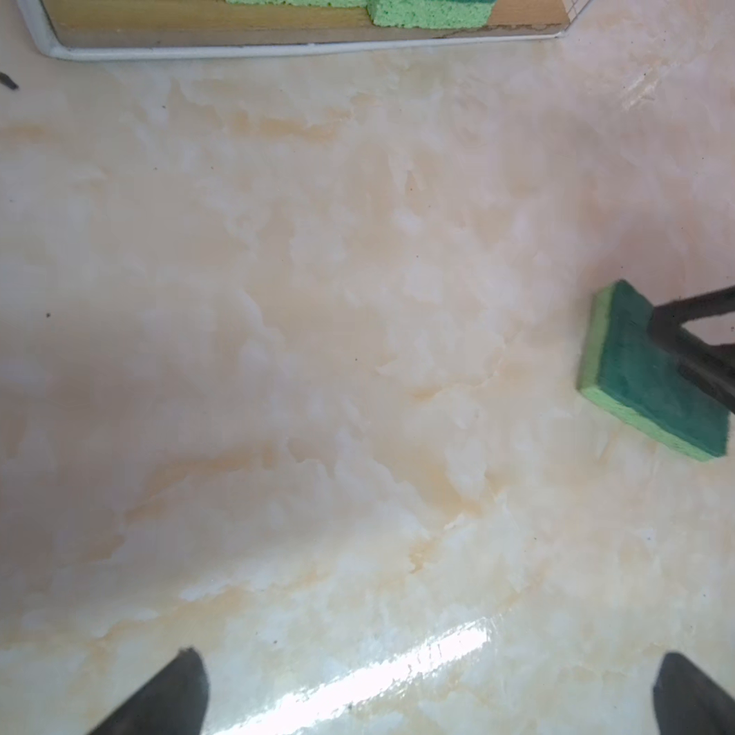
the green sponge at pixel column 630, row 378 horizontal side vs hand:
right
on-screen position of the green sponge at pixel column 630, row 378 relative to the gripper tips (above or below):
above
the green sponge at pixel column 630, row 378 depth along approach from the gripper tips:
20 cm
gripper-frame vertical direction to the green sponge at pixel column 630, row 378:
down
